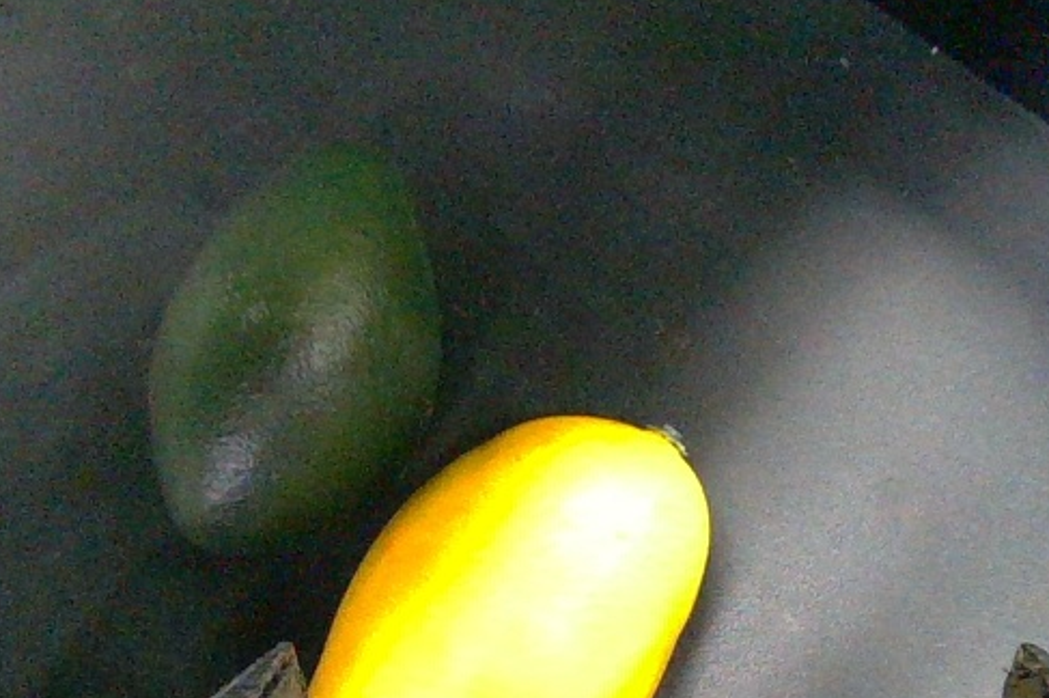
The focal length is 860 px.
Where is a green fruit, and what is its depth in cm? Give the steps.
Location: (294, 375)
Edges: (156, 349), (438, 349)
Apparent span = 438 - 156 = 282 px
True span ≈ 5.9 cm
Distance from the camera = focal length · true span / apparent span = 860 · 5.9 / 282 = 18.0 cm
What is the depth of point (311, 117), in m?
0.239
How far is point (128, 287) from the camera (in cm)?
23.4
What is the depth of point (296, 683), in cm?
9.5
